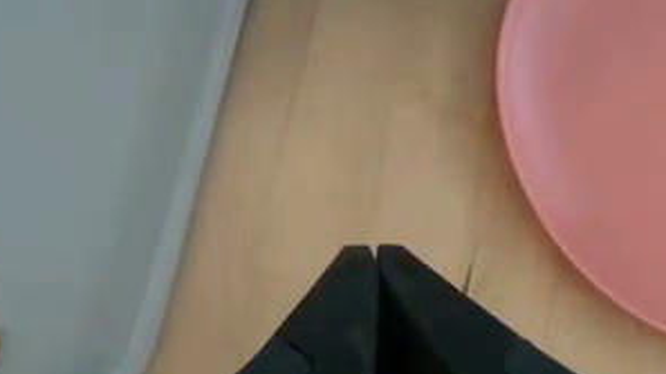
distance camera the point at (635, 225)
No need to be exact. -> about 0.37m
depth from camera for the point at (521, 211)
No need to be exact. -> about 0.37m
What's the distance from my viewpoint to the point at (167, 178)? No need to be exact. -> about 0.33m
